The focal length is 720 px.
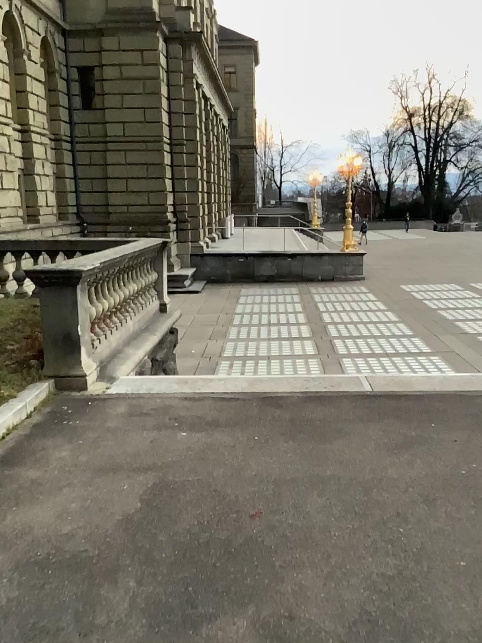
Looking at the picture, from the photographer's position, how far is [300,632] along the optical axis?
2673 mm

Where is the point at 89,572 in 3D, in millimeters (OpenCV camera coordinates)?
(-665, 1100, 3161)

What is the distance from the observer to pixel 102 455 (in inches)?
181

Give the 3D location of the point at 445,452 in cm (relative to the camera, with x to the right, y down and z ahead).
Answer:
(132, 85, 460)

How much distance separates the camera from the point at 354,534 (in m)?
3.48

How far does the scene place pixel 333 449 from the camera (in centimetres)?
470

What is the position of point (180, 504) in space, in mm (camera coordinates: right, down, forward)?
(-323, 986, 3877)

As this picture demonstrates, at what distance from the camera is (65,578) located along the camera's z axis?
3.11m

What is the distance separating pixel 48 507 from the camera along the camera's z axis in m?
3.84

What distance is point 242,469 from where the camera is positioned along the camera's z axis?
14.3 feet

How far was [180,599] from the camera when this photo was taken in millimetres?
2918

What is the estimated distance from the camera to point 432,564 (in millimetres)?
3162

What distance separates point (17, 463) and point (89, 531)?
111 centimetres
